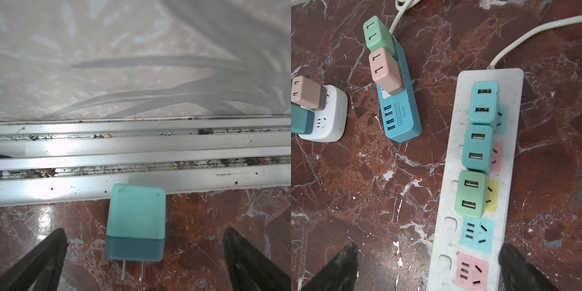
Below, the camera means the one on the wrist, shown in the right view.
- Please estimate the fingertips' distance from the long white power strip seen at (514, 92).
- Estimated at 0.191 meters.
